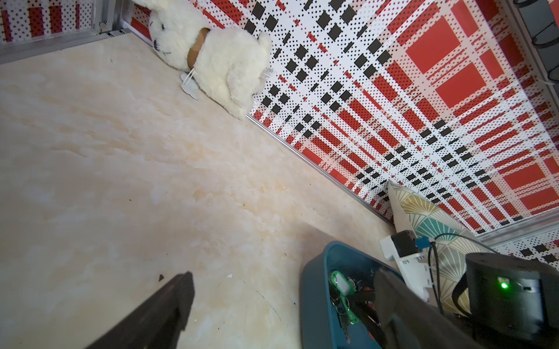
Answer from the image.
sideways offset of the dark teal storage box at (340, 257) from fingertips:
9.7 cm right
distance from camera to the dark teal storage box at (340, 257):
32.6 cm
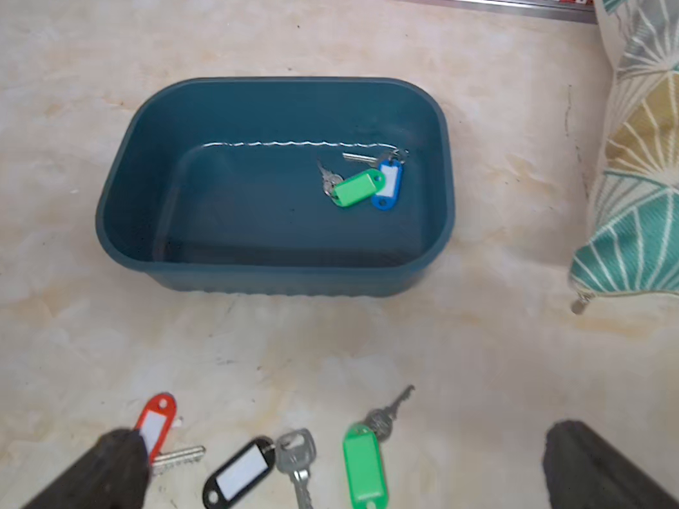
sideways offset of the green tag at (361, 449) from fingertips:
1.1 cm right
distance from camera to the green tag at (361, 449):
27.4 cm
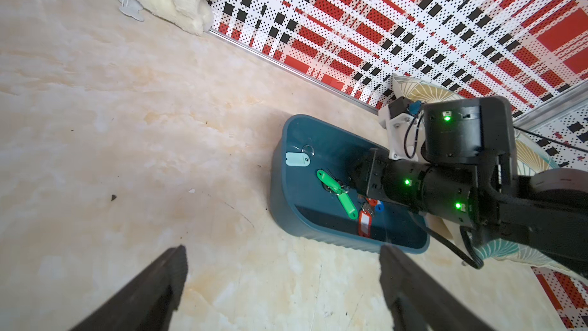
sideways offset of the green-tagged key at (326, 179) from fingertips:
7.6 cm right
distance from camera to the green-tagged key at (326, 179):
36.2 cm
